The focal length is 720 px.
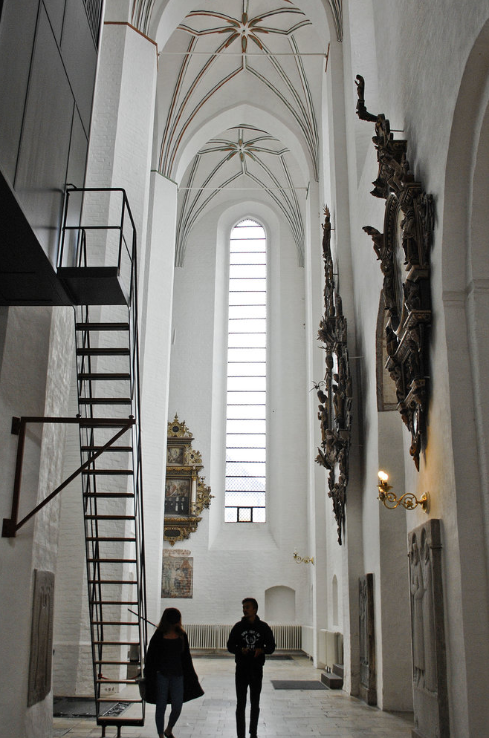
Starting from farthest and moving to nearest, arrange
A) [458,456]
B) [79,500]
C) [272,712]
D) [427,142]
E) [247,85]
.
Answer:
[247,85] → [79,500] → [272,712] → [427,142] → [458,456]

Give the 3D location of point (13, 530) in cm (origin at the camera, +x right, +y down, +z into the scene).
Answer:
(-197, 137, 609)

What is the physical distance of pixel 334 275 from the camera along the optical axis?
492 inches

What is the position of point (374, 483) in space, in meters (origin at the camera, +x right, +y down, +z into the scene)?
(1.77, 1.56, 9.85)

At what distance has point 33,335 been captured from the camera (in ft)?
21.8

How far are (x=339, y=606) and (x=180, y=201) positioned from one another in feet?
44.2

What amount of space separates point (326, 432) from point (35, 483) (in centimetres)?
645

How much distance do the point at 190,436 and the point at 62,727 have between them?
12.0m

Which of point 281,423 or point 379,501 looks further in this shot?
point 281,423

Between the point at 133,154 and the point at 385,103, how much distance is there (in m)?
5.19

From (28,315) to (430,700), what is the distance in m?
4.77

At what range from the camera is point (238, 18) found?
55.4ft

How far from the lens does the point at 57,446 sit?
7586mm

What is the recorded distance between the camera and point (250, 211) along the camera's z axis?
22.5 metres

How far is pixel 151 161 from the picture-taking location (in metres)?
17.7

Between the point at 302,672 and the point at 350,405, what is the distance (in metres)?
5.77

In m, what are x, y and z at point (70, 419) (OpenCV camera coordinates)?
(-1.52, 0.44, 6.30)

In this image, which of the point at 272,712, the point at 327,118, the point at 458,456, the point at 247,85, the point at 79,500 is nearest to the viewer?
the point at 458,456

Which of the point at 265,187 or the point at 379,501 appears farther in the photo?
the point at 265,187

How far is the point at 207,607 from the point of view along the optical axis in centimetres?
1805

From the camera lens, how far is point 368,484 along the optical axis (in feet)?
34.0

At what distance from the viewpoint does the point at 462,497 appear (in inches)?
215
